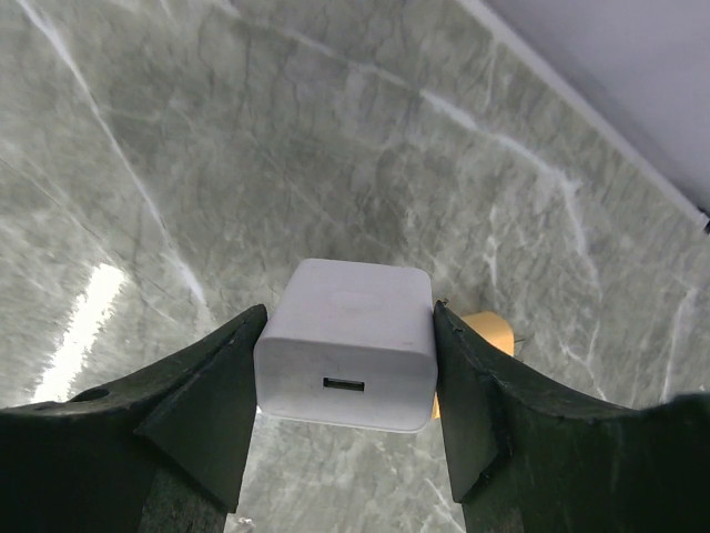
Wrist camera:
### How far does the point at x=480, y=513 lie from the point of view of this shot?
9.1cm

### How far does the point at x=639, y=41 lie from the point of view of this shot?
18.3cm

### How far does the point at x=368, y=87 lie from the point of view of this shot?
18.1cm

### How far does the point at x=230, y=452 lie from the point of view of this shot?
11.6cm

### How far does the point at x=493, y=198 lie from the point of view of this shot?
21.4cm

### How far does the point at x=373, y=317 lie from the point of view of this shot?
13.5cm

